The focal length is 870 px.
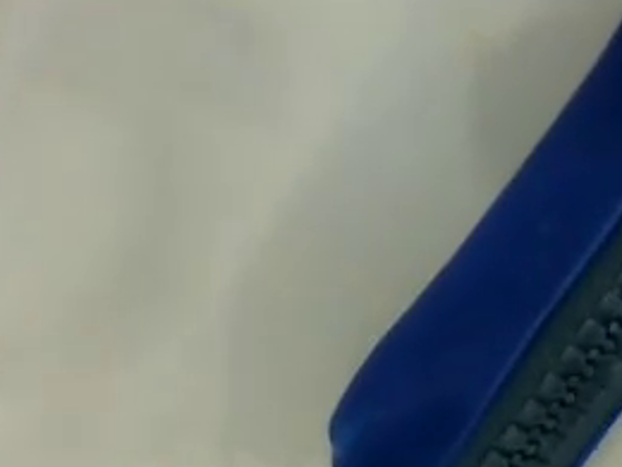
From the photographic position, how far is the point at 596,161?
9.40 inches

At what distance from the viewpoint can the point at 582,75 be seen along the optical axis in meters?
0.277

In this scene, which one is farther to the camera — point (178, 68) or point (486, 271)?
point (178, 68)

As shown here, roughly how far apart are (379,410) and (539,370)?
75 millimetres

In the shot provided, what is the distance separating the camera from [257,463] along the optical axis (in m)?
0.318

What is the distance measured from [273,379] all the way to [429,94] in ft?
0.378

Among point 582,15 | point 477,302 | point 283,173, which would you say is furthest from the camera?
point 283,173

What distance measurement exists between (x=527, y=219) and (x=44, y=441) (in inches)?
8.44

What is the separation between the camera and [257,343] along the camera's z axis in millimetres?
313

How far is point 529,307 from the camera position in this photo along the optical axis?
222mm

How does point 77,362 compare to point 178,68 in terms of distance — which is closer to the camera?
point 178,68

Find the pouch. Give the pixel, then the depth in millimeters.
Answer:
[599, 279], 194 millimeters

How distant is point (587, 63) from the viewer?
0.905ft

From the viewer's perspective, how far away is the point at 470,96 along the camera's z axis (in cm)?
28.7

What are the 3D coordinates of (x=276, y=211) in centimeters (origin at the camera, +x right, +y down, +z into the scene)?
(-1.2, -0.8, 30.7)

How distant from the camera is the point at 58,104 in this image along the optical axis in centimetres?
32.6

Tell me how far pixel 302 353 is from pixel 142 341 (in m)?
0.063

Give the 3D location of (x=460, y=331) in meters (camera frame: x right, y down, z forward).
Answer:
(0.043, 0.029, 0.250)
